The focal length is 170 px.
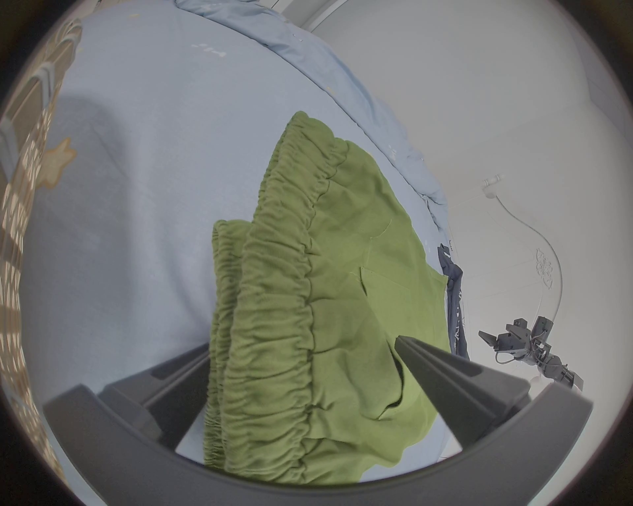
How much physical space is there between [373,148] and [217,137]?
14.86 inches

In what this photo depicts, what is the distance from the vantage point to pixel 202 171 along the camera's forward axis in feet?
0.283

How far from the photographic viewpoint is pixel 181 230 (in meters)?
0.072

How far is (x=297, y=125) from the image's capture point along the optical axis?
67 mm

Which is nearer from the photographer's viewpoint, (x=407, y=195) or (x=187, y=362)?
(x=187, y=362)

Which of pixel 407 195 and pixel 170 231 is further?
pixel 407 195

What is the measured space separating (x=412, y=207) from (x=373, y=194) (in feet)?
1.371

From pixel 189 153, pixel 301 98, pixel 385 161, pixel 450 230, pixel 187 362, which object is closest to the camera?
pixel 187 362

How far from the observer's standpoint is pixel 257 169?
0.115 meters

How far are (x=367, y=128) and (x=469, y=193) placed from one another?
117.6 cm

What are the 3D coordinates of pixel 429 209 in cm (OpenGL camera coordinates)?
(53.2, 20.4, -70.3)

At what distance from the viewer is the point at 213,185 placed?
0.090 m

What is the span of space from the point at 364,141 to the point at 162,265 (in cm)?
40.5

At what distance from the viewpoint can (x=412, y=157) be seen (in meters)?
0.497

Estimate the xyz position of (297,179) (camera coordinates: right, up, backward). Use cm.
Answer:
(-0.8, 3.1, -6.8)

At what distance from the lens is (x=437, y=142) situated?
1072 mm

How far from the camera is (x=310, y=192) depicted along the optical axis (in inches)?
2.94

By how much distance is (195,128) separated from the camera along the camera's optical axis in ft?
0.284

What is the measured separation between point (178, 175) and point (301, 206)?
76mm

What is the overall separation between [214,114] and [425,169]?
75.0 centimetres

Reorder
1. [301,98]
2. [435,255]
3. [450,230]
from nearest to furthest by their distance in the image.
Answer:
[301,98]
[435,255]
[450,230]

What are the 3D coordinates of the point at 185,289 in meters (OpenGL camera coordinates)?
(-0.061, -0.017, -0.067)
